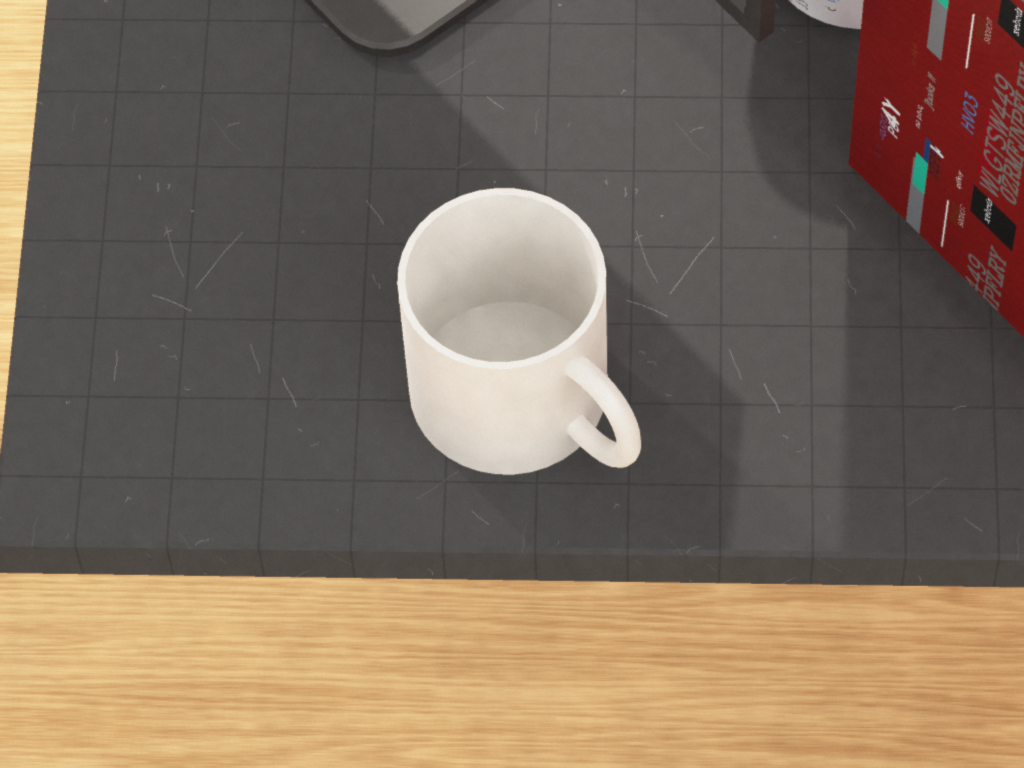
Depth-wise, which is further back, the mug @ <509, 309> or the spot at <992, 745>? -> spot at <992, 745>
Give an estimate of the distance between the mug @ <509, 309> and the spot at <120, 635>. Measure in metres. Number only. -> 0.69
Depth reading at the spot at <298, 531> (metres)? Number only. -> 1.61
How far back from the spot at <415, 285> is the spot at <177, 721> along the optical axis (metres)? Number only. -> 0.66
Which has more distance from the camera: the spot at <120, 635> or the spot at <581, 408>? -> spot at <120, 635>
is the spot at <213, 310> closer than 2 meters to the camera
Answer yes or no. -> yes
